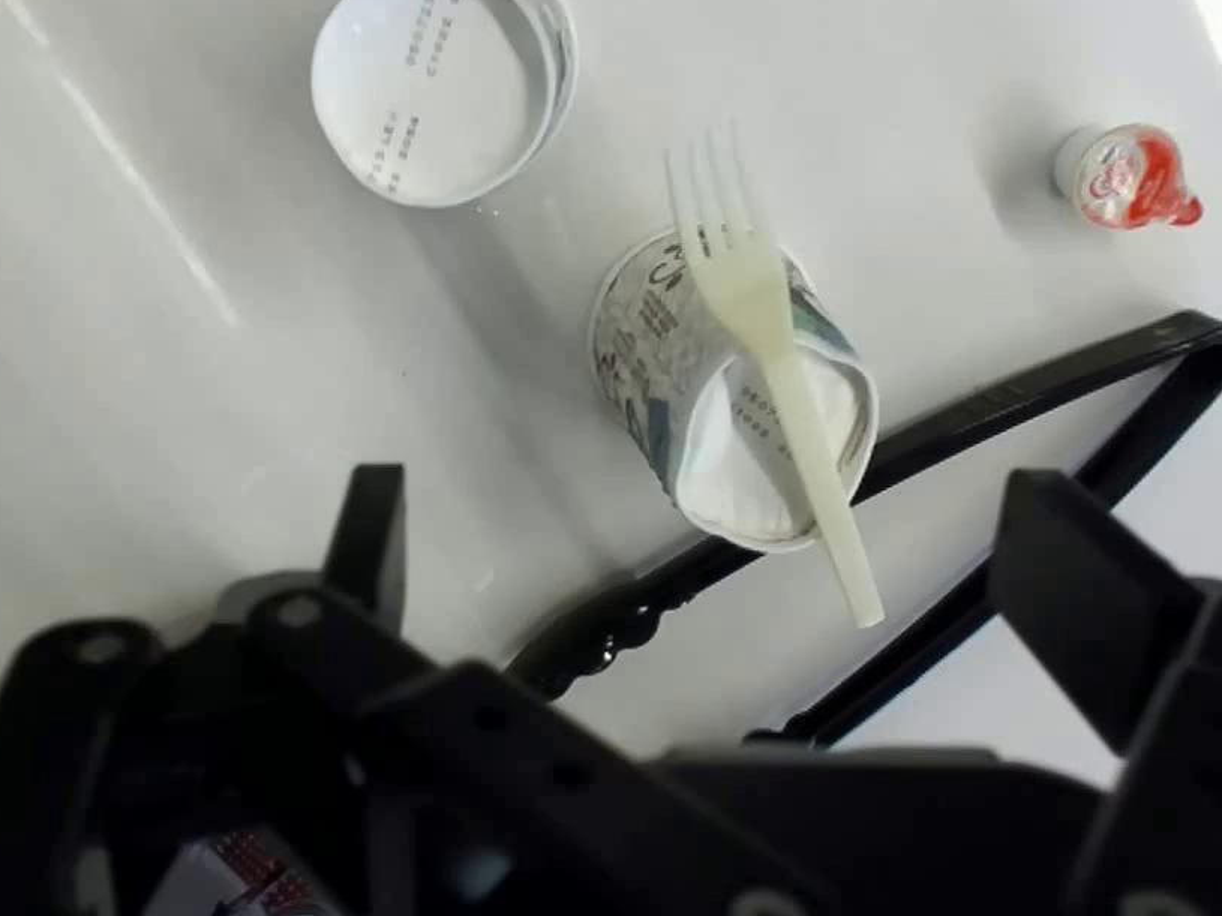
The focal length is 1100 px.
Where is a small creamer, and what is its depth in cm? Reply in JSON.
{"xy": [1128, 176], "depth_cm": 36.2}
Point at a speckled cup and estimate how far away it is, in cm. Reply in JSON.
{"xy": [648, 350], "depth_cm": 34.5}
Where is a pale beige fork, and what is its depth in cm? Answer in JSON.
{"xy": [798, 426], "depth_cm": 30.0}
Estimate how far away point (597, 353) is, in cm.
40.4
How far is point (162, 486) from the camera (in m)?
0.43
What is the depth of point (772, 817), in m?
0.09
